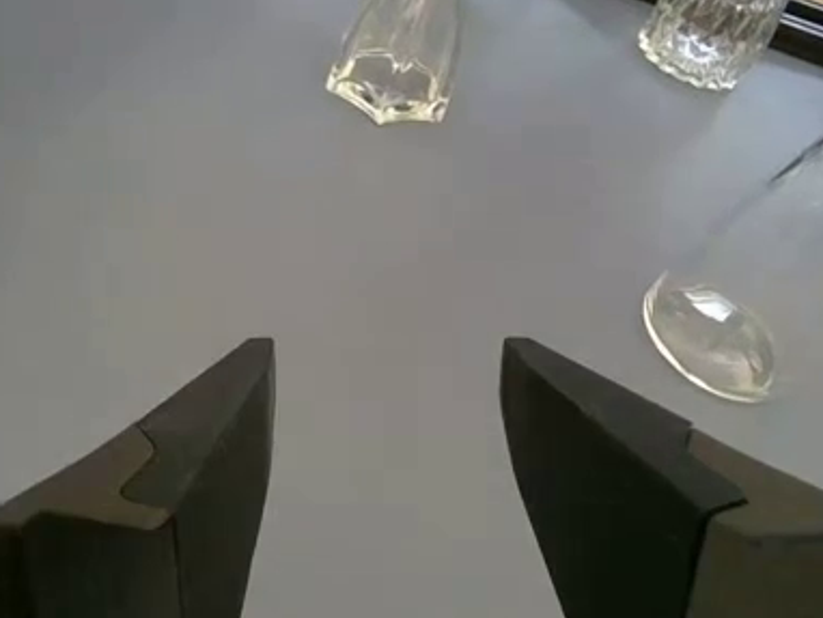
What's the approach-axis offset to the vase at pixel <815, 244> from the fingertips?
The vase at pixel <815, 244>: 107 mm.
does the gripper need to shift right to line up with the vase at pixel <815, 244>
yes
